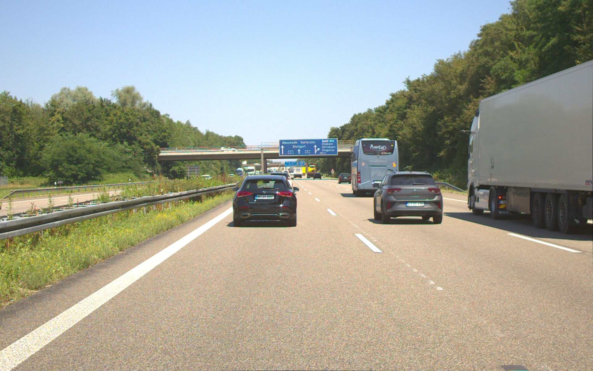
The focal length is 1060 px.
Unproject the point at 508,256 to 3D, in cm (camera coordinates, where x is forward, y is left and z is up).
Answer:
(1923, -390, -135)

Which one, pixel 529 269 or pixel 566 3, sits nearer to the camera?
pixel 529 269

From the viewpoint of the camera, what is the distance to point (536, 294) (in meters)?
13.3

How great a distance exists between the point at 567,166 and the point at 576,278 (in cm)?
1137

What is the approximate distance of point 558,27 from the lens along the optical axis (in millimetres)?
66213

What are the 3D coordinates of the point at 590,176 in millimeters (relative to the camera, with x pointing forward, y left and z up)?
(24008, -6711, 111)

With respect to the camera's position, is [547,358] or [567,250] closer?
[547,358]

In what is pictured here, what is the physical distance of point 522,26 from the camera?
7978 cm

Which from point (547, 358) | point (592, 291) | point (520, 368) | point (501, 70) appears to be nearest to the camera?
point (520, 368)

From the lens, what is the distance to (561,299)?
503 inches

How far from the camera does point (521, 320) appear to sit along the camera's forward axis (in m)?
11.0

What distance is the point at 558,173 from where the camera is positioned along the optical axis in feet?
88.2

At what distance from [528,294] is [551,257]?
18.6 feet

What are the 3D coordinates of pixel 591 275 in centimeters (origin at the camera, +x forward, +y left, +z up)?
(1566, -440, -137)

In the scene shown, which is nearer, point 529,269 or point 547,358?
point 547,358

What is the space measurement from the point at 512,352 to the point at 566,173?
17.9 meters

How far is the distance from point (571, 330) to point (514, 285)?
13.3ft

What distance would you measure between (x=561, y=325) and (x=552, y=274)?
17.5ft

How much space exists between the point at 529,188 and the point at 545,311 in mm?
19247

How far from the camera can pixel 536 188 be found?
29.8 metres

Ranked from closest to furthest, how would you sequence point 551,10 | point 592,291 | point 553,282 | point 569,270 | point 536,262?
point 592,291, point 553,282, point 569,270, point 536,262, point 551,10

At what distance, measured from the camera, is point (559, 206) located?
2726 cm

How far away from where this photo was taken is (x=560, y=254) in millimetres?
19731
